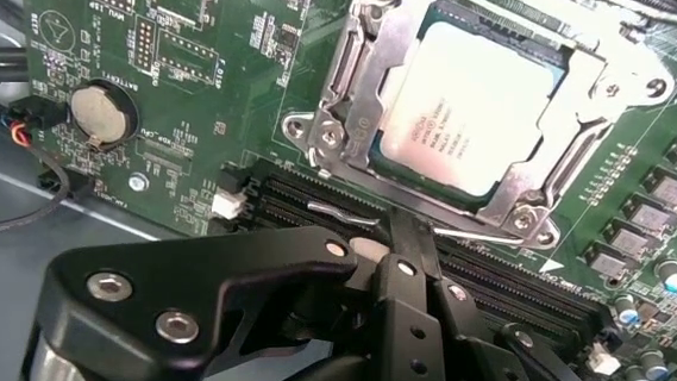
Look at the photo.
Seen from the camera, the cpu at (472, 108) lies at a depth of 13.9 cm.
